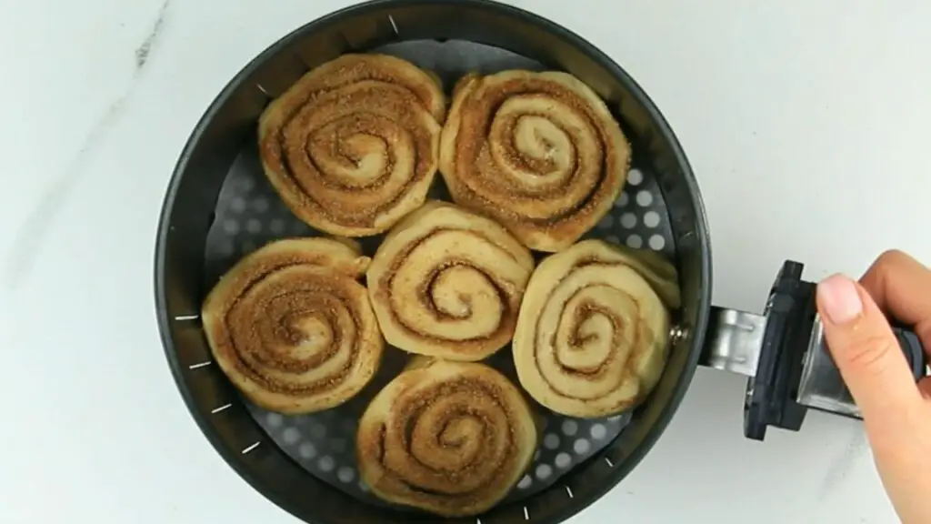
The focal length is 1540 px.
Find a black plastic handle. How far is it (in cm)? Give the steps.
Location: (802, 361)
Edge pixels: (755, 439), (815, 285)
Span in the image = √((815 − 755)² + (439 − 285)²) = 165 px
Actual span ≈ 5.7 cm
Distance = focal length × actual span ÷ span in the image = 1540 × 5.7 ÷ 165 = 53.2 cm
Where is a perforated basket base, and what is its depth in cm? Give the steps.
Location: (339, 425)
Edge pixels: (208, 287), (674, 254)
Span in the image = √((674 − 208)² + (287 − 254)²) = 467 px
Actual span ≈ 18.7 cm
Distance = focal length × actual span ÷ span in the image = 1540 × 18.7 ÷ 467 = 61.7 cm
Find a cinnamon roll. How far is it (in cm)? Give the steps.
Location: (533, 155)
Edge pixels: (453, 105), (613, 201)
Span in the image = √((613 − 453)² + (201 − 105)²) = 187 px
Actual span ≈ 7.3 cm
Distance = focal length × actual span ÷ span in the image = 1540 × 7.3 ÷ 187 = 60.1 cm
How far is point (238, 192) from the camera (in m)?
0.619
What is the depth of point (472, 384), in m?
0.612
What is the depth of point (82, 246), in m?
0.623
